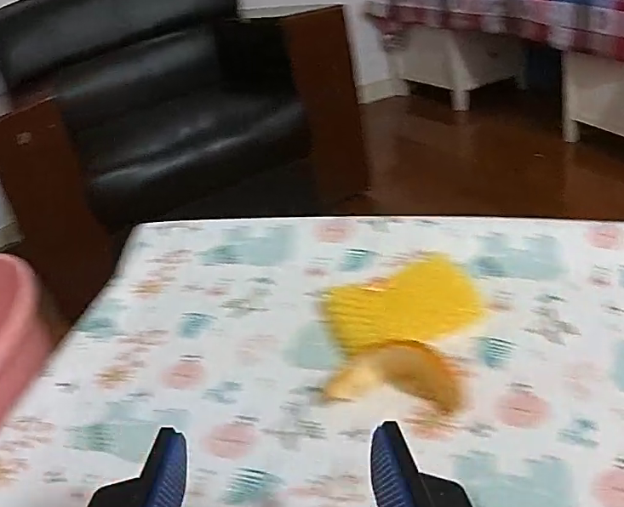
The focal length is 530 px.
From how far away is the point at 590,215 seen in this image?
1.246 meters

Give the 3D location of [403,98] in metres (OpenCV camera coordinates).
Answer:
(0.414, -0.697, 2.256)

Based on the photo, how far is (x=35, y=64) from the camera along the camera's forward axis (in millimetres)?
1335

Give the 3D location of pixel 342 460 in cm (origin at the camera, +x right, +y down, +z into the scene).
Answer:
(1.4, 9.1, 21.9)

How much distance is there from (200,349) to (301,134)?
1.029 metres

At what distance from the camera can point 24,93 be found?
45.48 inches

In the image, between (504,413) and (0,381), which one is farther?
(0,381)

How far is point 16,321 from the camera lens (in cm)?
29.3

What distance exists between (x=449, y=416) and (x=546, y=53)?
2227mm

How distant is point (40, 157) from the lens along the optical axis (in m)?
0.987

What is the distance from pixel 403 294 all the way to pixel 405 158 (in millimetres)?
1469

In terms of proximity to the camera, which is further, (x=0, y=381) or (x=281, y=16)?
(x=281, y=16)

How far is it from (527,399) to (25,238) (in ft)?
3.596

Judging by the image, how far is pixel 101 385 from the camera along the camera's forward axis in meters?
0.283

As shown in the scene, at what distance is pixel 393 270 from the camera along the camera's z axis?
0.329 m

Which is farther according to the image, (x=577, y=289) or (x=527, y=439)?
(x=577, y=289)

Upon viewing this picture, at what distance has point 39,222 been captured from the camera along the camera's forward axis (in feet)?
3.414

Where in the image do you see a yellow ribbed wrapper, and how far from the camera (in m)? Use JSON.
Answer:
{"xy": [403, 301], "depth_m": 0.284}

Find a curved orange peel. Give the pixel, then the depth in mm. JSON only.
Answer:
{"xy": [410, 378], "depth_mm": 247}
